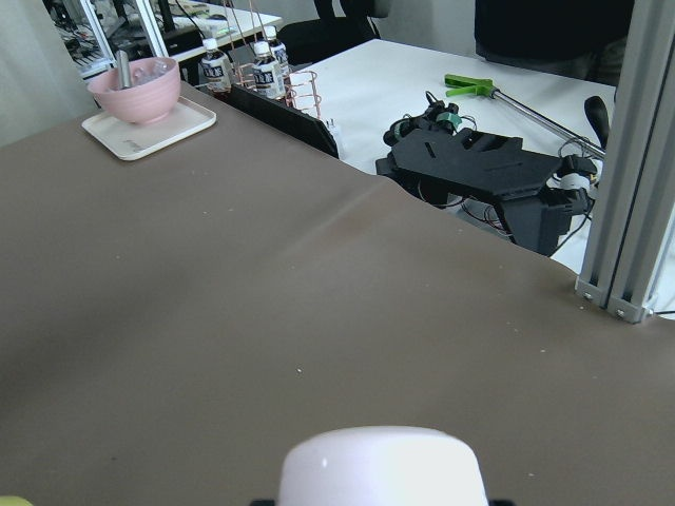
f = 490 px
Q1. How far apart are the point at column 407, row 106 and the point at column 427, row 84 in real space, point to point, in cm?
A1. around 13.4 cm

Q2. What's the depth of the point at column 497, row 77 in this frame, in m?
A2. around 1.220 m

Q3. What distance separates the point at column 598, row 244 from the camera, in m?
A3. around 0.460 m

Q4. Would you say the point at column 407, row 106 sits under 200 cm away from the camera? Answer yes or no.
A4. yes

